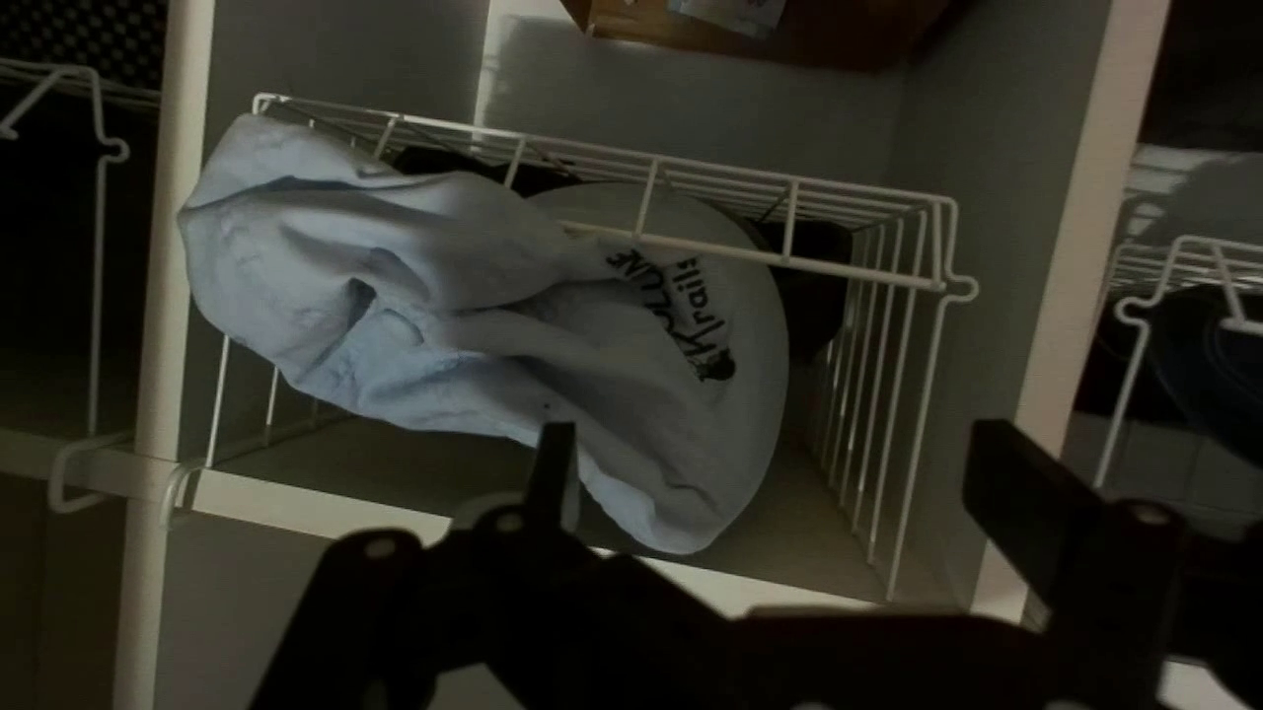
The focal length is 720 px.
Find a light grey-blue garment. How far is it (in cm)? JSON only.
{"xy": [454, 319], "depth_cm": 22.8}
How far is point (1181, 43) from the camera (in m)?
0.380
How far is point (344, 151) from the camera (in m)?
0.230
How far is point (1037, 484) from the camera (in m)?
0.132
